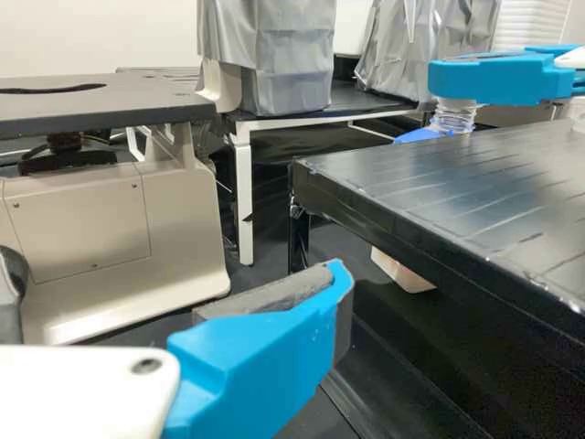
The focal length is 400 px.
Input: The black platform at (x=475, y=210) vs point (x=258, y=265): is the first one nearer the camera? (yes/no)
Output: yes
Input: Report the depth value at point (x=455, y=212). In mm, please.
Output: Roughly 195 mm from the viewpoint.
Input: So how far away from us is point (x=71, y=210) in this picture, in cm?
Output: Its depth is about 30.2 cm.
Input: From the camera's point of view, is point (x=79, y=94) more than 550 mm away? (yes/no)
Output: no
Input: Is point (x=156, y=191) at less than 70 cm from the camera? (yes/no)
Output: yes
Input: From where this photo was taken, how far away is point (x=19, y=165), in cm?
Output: Around 31.7 cm.
